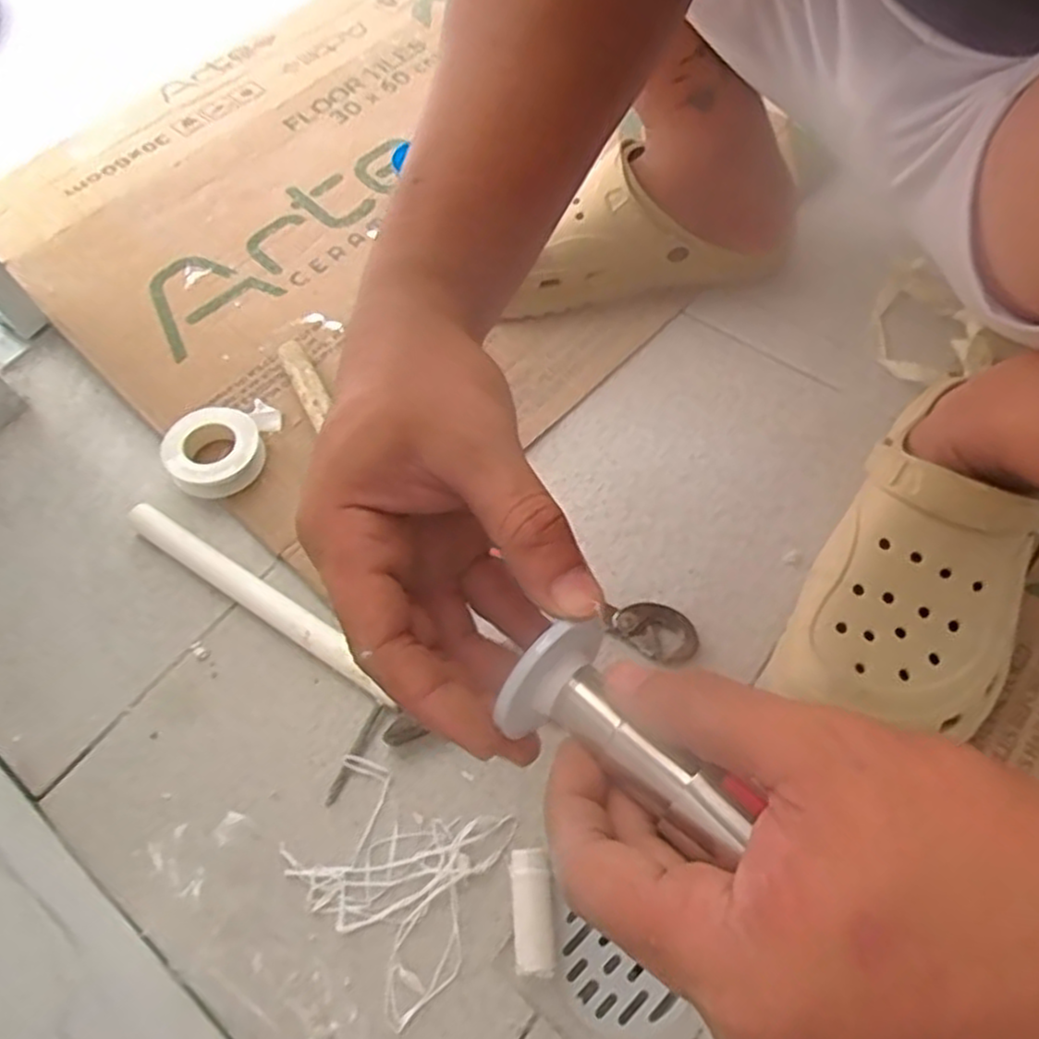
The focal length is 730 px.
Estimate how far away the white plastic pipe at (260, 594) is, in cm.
48.4
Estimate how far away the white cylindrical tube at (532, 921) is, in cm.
39.3
